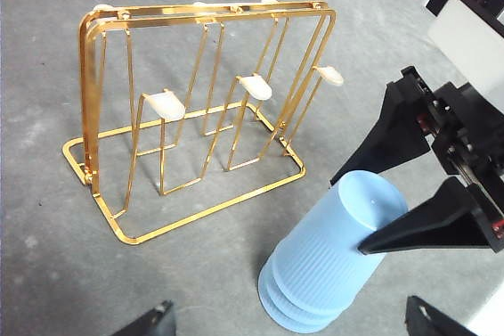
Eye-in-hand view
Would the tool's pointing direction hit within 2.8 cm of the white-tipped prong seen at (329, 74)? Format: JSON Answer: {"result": false}
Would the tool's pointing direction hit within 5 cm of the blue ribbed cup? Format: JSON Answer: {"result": false}
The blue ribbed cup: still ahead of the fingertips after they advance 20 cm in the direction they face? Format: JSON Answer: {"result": false}
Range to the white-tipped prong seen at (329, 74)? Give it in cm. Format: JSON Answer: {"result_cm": 35.9}
